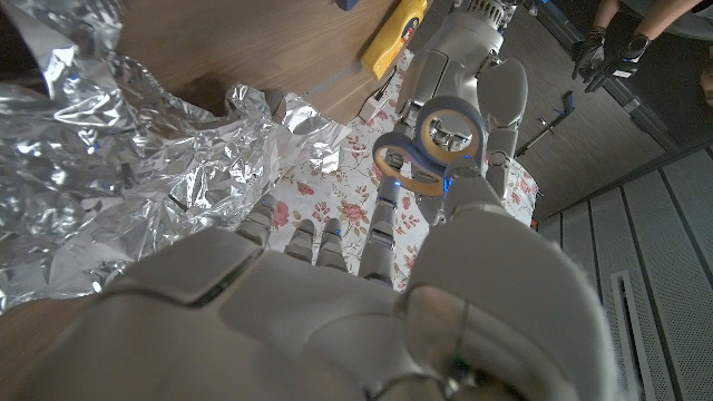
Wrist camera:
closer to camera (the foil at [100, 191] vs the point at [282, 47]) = foil at [100, 191]
